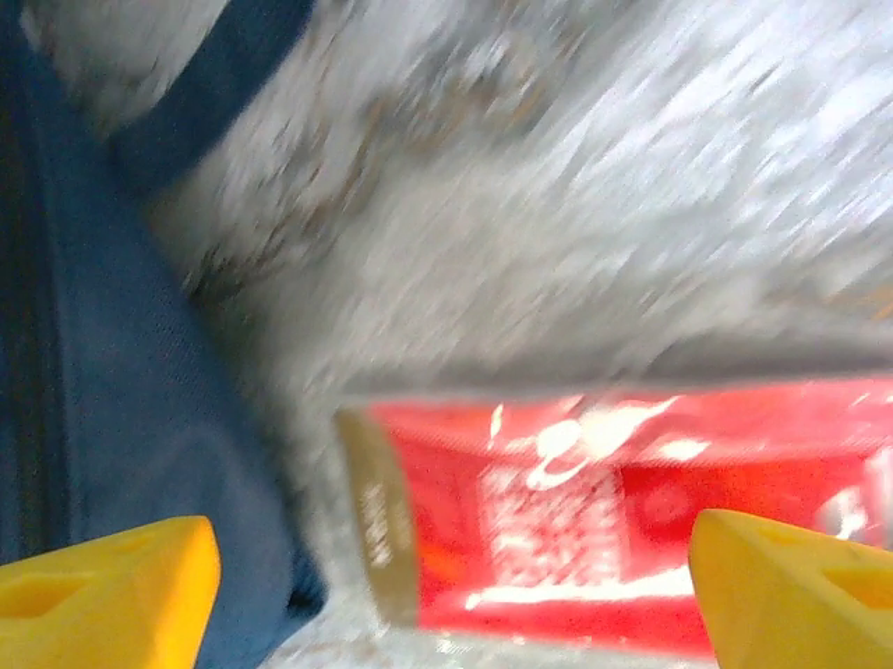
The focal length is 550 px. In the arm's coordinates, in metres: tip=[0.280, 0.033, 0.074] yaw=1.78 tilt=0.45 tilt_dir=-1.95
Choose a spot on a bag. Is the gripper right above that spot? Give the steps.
Bag: pixel (98, 363)
Going straight down, the gripper lands at: (528, 433)
Gap right in the picture ≈ -0.095 m
Gap up in the picture ≈ 0.022 m
Picture right, in the arm's axes = (cos(yaw), sin(yaw)) = (cos(1.78), sin(1.78)) = (-0.208, 0.978)
Picture up, in the arm's axes = (-sin(yaw), cos(yaw)) = (-0.978, -0.208)
Move = gap right · picture right + gap up · picture up = -0.095 · (-0.208, 0.978) + 0.022 · (-0.978, -0.208) = (-0.002, -0.097) m
New position = tip + move = (0.280, 0.033) + (-0.002, -0.097) = (0.278, -0.064) m
Distance to move = √((-0.002)² + (-0.097)²) = 0.097 m
Lined up (within 0.02 m)? 0.097 ≥ 0.02, so no
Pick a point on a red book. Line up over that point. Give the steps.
Red book: pixel (600, 516)
Going straight down, the gripper lands at: (528, 433)
Gap right in the picture ≈ 0.019 m
Gap up in the picture ≈ -0.021 m
Picture right, in the arm's axes = (cos(yaw), sin(yaw)) = (cos(1.78), sin(1.78)) = (-0.208, 0.978)
Picture up, in the arm's axes = (-sin(yaw), cos(yaw)) = (-0.978, -0.208)
Move = gap right · picture right + gap up · picture up = 0.019 · (-0.208, 0.978) + (-0.021) · (-0.978, -0.208) = (0.017, 0.023) m
New position = tip + move = (0.280, 0.033) + (0.017, 0.023) = (0.297, 0.056) m
Distance to move = √(0.017² + 0.023²) = 0.029 m
Already lined up (within 0.02 m)? 0.029 ≥ 0.02, so no
